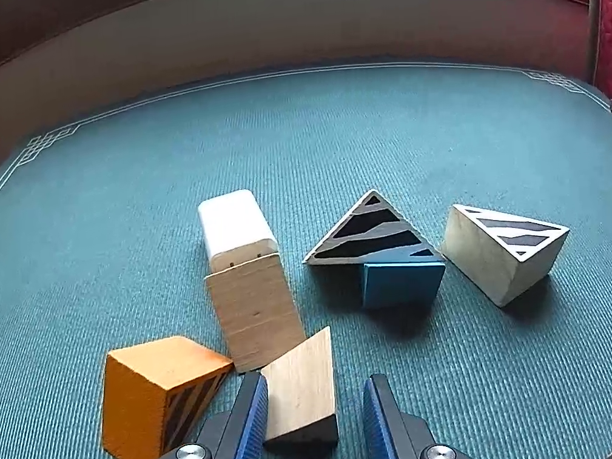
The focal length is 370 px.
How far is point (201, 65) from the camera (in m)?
0.391
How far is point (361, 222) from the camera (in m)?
0.140
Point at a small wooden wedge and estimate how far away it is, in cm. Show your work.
Location: (301, 394)
Edge pixels: (296, 346), (302, 444)
Span in pixels = √((302 − 296)² + (444 − 346)²) = 98 px
Real span ≈ 3.2 cm
Depth = focal length × real span ÷ span in pixels = 370 × 3.2 ÷ 98 = 12.1 cm
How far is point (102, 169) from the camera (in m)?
0.256
